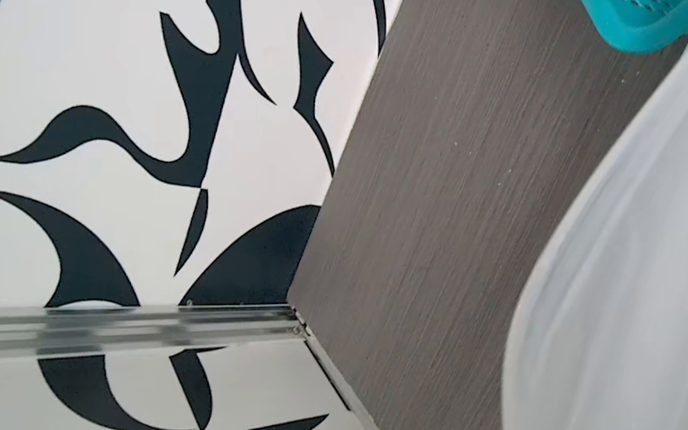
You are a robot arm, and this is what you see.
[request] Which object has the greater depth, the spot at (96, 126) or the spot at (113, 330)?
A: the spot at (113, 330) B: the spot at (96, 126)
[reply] A
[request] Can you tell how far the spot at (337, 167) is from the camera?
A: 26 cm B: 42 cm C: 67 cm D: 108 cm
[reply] C
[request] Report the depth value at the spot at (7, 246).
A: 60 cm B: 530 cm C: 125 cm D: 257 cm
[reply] A
